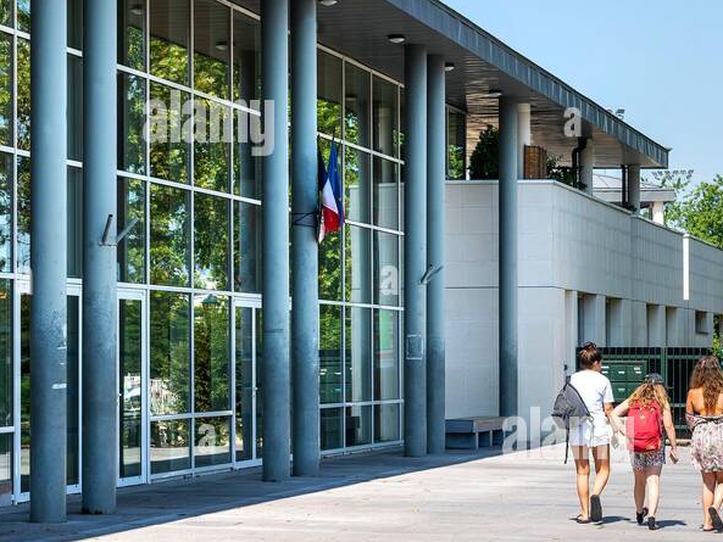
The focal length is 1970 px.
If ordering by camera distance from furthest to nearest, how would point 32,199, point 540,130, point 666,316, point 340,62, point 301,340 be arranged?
point 666,316
point 540,130
point 340,62
point 301,340
point 32,199

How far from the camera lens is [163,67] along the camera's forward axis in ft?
84.5

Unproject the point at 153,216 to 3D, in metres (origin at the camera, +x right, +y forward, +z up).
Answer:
(-2.68, 25.27, 0.70)

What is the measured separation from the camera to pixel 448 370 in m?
37.1

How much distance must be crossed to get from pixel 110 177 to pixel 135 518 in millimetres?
3501

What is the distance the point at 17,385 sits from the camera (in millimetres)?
21680

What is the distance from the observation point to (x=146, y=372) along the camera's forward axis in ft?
81.5

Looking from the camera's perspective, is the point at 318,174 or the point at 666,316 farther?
the point at 666,316

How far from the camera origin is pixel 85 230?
2006 cm

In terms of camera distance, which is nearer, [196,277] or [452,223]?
[196,277]

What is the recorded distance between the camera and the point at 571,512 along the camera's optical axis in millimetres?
21457

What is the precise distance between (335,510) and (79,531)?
3686 millimetres

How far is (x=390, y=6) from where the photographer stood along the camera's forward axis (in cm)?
2766

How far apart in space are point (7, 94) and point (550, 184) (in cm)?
1798

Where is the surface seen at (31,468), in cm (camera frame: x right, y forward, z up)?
(-326, 1937, -196)

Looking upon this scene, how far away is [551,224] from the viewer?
38.0m

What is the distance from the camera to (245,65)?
28.4 meters

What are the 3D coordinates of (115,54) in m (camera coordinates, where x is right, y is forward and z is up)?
(-2.64, 20.91, 2.33)

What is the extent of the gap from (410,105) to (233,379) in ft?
19.3

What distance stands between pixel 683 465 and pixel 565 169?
17173 millimetres

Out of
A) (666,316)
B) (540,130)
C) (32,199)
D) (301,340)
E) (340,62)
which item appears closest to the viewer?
(32,199)

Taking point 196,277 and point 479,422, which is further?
point 479,422

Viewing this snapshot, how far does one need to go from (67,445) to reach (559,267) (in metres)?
17.9
